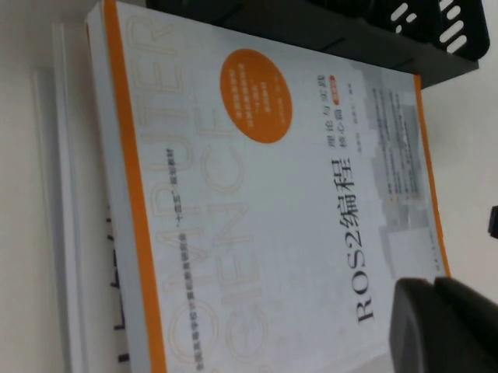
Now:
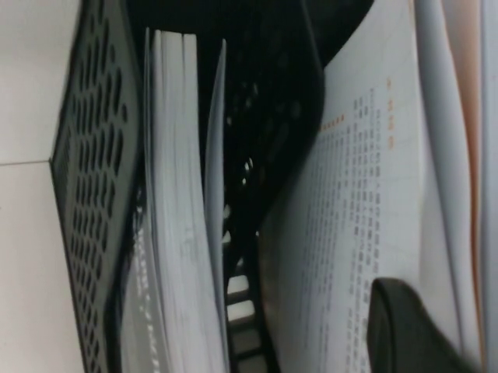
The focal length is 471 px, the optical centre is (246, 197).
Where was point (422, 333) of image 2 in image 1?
on the gripper
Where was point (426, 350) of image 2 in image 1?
on the gripper
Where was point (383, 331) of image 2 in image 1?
on the gripper
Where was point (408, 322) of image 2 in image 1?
on the gripper
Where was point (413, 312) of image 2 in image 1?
on the gripper
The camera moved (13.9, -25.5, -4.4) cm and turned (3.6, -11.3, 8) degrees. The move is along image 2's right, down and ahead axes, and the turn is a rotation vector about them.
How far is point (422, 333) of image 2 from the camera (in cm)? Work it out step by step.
Same point in image 1: it moves with the camera, so can't triangulate
Estimated depth ≈ 8.5 cm
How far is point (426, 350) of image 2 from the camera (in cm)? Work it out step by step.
Same point in image 1: it moves with the camera, so can't triangulate
Estimated depth ≈ 8.0 cm
